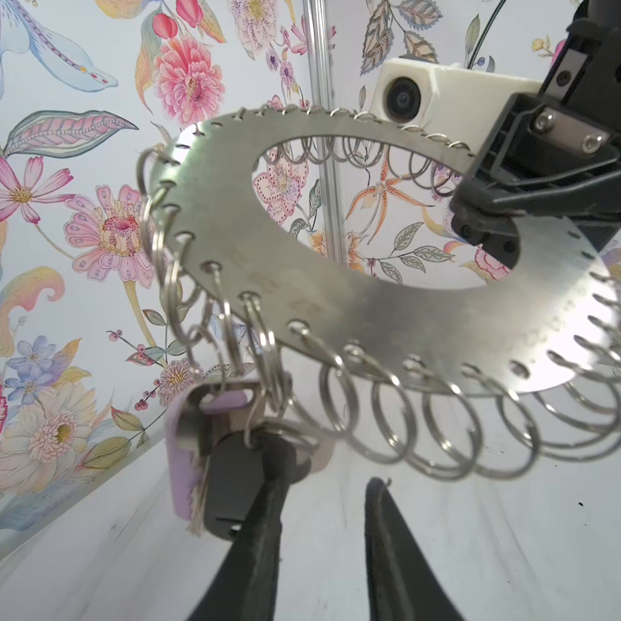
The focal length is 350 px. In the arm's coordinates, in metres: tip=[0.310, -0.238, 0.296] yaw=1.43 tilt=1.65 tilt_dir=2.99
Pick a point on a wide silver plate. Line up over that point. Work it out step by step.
Wide silver plate: at (492, 326)
Spot straight below the gripper: (320, 503)
Gap right in the picture ≈ 0.046 m
Gap up in the picture ≈ 0.005 m
Picture right, in the arm's axes = (cos(yaw), sin(yaw)) = (cos(1.43), sin(1.43)) = (0.140, 0.990)
Picture up, in the arm's axes = (-sin(yaw), cos(yaw)) = (-0.990, 0.140)
Move = gap right · picture right + gap up · picture up = 0.046 · (0.140, 0.990) + 0.005 · (-0.990, 0.140) = (0.001, 0.046) m
New position = tip + move = (0.310, -0.238) + (0.001, 0.046) = (0.311, -0.192) m
Length of the move = √(0.001² + 0.046²) = 0.046 m
Lined up before the move (within 0.02 m)? 0.046 ≥ 0.02, so no
